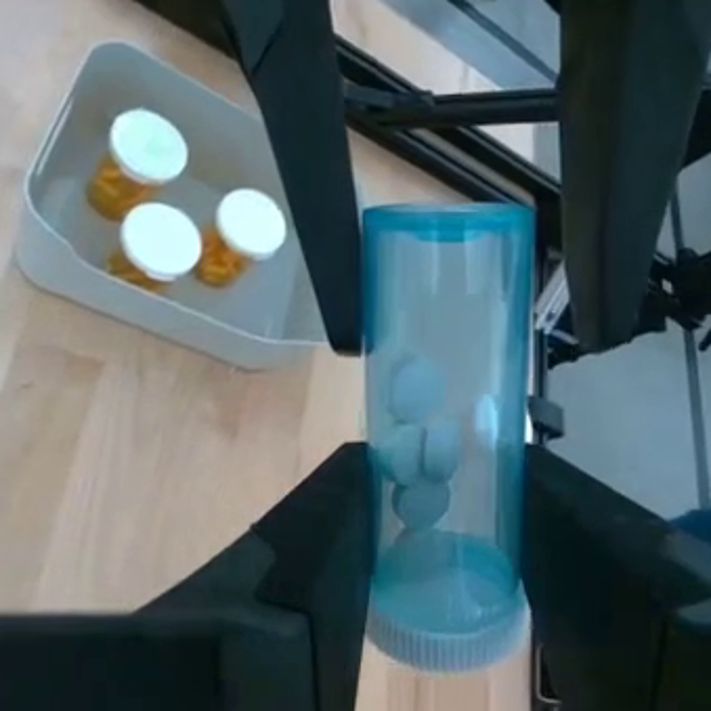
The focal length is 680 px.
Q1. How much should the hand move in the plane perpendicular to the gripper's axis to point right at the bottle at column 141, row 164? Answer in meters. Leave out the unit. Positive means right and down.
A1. [-0.150, -0.027]

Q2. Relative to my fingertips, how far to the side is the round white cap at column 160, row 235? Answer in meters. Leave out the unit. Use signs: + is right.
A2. -0.137

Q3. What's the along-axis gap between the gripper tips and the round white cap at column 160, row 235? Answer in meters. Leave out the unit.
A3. 0.286

